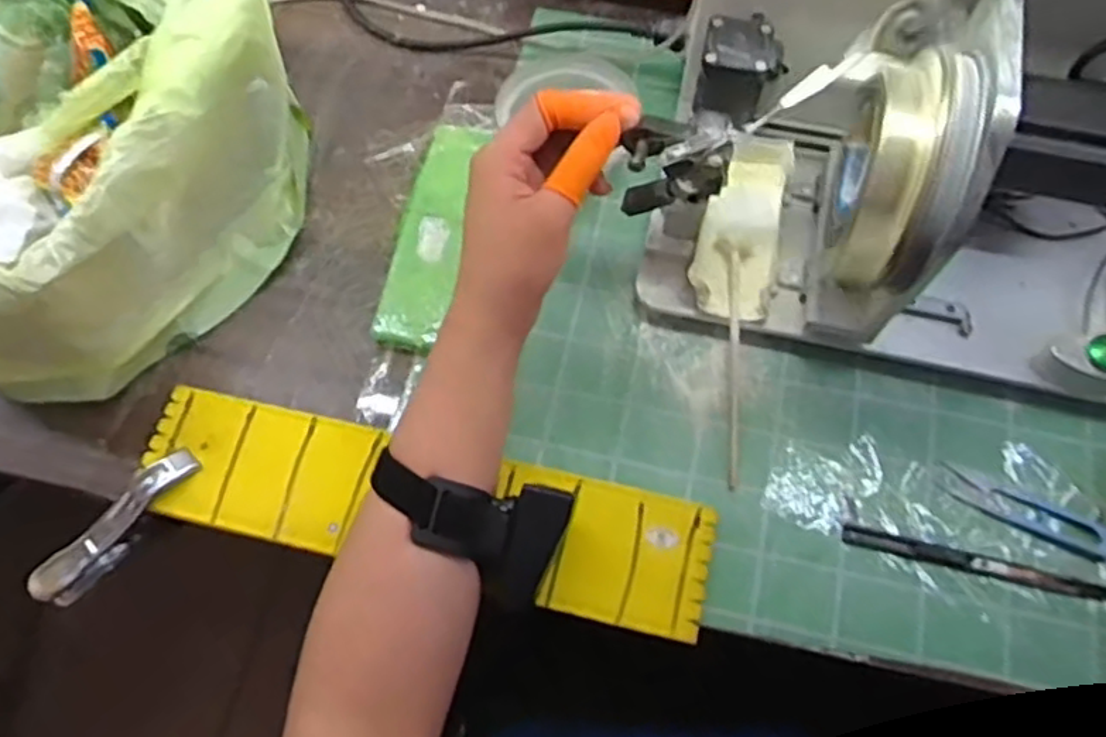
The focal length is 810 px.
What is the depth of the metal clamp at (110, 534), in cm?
50.4
